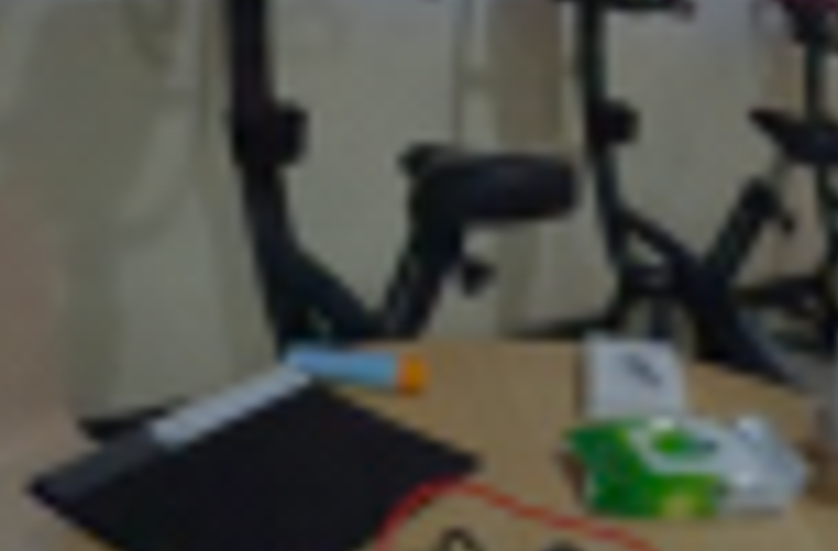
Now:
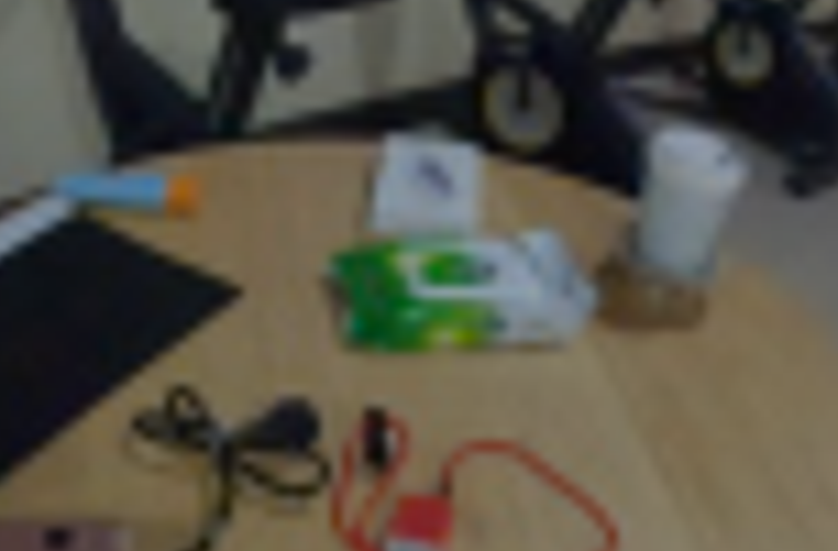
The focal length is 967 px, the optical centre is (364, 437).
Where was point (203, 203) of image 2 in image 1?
[431, 383]
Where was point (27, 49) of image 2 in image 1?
[188, 257]
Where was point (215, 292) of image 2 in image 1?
[456, 459]
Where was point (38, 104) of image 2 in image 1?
[195, 313]
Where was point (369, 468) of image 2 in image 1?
out of view
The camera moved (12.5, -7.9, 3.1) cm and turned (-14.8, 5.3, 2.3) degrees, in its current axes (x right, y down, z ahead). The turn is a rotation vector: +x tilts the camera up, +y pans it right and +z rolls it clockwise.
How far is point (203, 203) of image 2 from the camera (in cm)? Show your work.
In image 1: (431, 383)
Lens distortion: small
Without the rotation = (431, 383) rotated by (14.8, -5.3, -2.3) degrees = (335, 122)
Parallax in x = 335 - 203 = 132 px
Pixels from centre = 335 - 364 = -29 px
Depth = (focal length * move right - pixels from centre * move ahead) / parallax = (967 * 12.5 - (-29) * 3.1) / 132 = (12087.5 - (-89.9)) / 132 = 12177.4 / 132 = 92.3 cm
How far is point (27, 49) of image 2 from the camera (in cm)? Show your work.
In image 1: (188, 257)
Lens distortion: too large to triangulate
Depth by eye: about 203.7 cm
